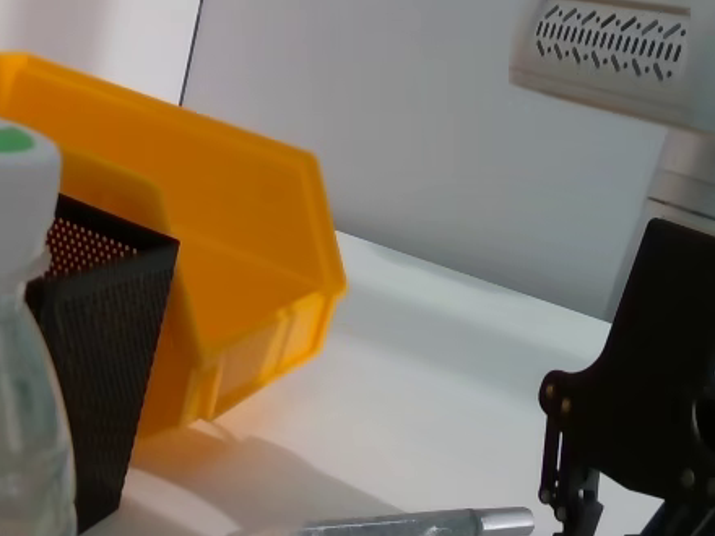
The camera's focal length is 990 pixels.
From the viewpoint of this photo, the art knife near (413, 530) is 40 centimetres away.
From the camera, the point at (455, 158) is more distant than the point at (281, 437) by 34 centimetres.
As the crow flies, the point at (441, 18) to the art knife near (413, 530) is 49 centimetres.
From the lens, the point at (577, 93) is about 33 centimetres away.
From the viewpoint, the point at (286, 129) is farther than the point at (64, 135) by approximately 30 centimetres.
